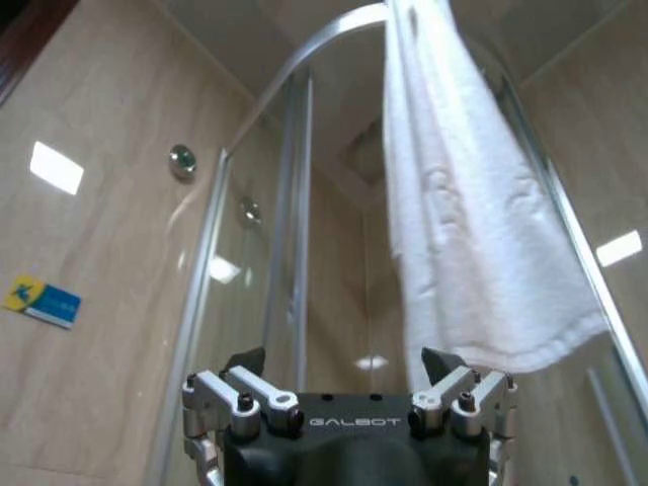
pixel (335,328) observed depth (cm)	148.7
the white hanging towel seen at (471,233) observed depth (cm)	45.8
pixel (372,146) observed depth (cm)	132.0
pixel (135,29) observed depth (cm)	115.6
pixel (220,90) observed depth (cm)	138.1
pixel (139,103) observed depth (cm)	107.7
